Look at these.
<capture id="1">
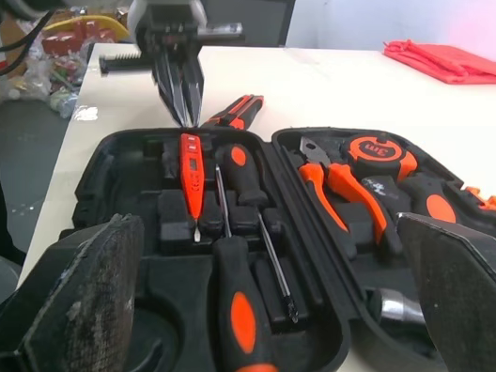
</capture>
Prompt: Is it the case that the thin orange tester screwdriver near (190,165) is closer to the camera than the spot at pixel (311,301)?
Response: No.

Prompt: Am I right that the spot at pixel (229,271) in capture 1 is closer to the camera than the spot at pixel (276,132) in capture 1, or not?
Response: Yes.

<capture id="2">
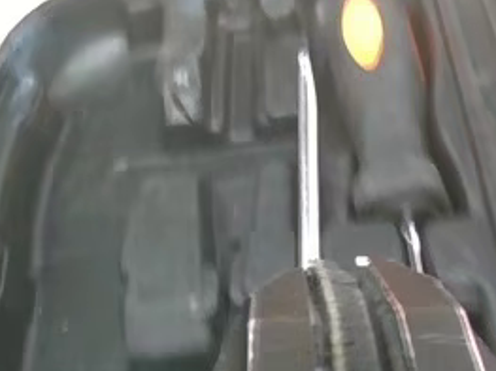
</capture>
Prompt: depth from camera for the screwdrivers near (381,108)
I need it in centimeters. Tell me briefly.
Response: Around 18.6 cm.

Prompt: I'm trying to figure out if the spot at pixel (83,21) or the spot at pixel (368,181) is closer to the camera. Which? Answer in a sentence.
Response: That would be the spot at pixel (368,181).

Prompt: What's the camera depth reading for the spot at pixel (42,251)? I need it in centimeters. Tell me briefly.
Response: Close to 19.6 cm.

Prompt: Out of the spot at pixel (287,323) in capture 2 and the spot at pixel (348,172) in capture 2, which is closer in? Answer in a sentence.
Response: The spot at pixel (287,323) in capture 2 is the nearer one.

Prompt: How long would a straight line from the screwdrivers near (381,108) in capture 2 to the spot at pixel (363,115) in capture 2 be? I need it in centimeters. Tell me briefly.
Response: About 0.5 cm, straight-line.

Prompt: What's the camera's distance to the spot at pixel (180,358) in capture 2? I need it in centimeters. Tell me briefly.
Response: Estimated at 15.9 cm.

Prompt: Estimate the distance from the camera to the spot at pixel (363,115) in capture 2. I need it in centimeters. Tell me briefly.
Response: Depth: 18.7 cm.

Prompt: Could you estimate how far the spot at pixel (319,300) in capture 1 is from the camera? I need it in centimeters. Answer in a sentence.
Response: I'd estimate 19.1 cm.

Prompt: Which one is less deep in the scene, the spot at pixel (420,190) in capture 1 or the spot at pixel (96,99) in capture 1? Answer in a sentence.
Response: The spot at pixel (420,190) in capture 1 sits closer.

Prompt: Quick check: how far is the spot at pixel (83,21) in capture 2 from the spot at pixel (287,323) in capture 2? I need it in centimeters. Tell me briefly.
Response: Looks like 18.2 cm.

